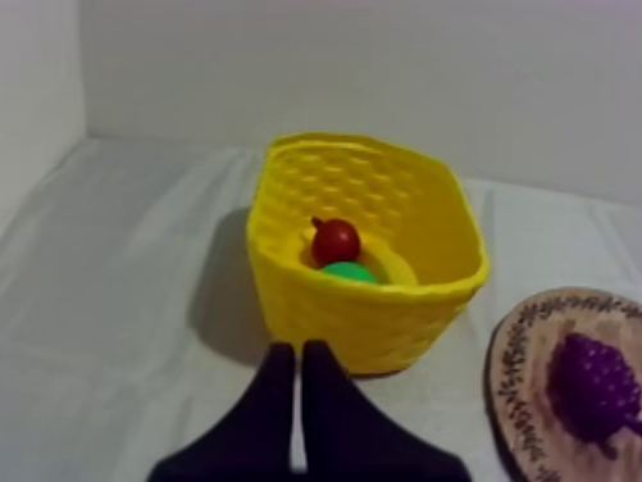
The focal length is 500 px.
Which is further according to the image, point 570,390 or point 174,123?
point 174,123

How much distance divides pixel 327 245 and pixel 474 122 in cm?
34.1

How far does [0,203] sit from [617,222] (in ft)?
2.818

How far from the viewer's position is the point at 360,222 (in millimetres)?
562

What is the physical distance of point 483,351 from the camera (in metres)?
0.448

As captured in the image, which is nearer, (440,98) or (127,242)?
(127,242)

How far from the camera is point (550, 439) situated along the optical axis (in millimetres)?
361

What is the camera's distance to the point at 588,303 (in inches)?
20.11

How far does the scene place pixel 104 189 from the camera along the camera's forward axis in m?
0.606

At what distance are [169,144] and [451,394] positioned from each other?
541mm

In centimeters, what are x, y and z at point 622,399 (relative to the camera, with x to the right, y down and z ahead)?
(25.9, 13.3, 35.1)

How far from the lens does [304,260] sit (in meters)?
0.501

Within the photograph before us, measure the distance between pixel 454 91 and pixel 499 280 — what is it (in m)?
0.284

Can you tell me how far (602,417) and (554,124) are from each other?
46.9 centimetres

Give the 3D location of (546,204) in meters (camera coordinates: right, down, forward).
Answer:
(0.341, -0.055, 0.694)

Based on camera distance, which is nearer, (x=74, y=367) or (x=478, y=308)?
(x=74, y=367)

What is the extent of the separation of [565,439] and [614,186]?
524mm

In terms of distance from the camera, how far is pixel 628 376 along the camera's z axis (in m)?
0.368

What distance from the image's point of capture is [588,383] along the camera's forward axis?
0.379 meters

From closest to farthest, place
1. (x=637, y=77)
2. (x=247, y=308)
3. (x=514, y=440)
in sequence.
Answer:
1. (x=514, y=440)
2. (x=247, y=308)
3. (x=637, y=77)

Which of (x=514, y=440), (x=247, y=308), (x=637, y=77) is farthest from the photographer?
(x=637, y=77)

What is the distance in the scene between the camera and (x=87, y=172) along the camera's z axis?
2.092 ft

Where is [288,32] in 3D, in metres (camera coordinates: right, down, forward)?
(-0.040, -0.283, 0.632)
